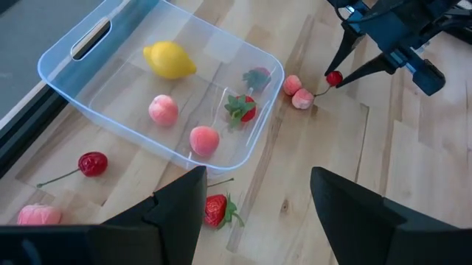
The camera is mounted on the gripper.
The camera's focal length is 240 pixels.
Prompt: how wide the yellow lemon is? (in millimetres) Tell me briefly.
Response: Width-wise, the yellow lemon comes in at 47 millimeters.

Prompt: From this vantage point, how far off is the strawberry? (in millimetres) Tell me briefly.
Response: Along the camera's viewing axis, the strawberry is 231 millimeters out.

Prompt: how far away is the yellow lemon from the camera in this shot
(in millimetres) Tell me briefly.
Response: In camera coordinates, the yellow lemon has a depth of 275 millimeters.

